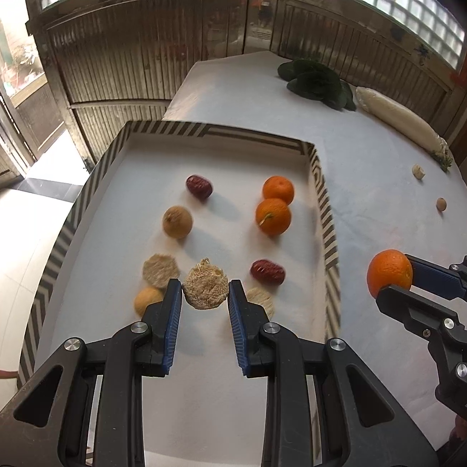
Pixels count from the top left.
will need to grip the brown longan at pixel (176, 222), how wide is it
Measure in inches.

~1.0 inches

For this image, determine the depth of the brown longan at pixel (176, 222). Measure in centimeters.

~17.6 centimeters

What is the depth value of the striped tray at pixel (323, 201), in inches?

~7.3 inches

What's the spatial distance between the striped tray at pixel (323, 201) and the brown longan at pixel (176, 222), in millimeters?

~135 millimeters

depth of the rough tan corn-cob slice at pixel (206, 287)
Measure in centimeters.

~11.6 centimeters

